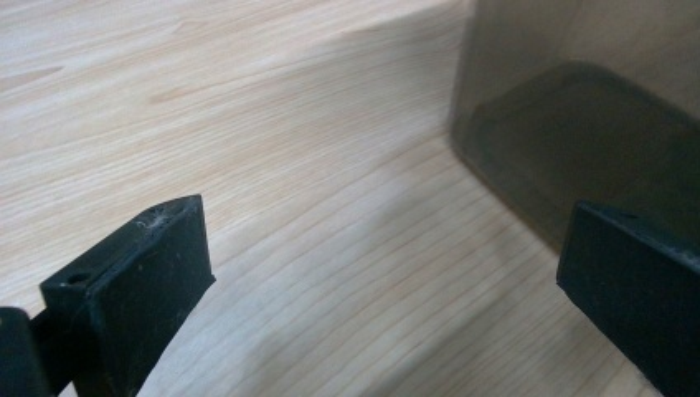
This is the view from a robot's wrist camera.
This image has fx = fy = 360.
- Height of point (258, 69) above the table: 0.0 in.
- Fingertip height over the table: 1.2 in.
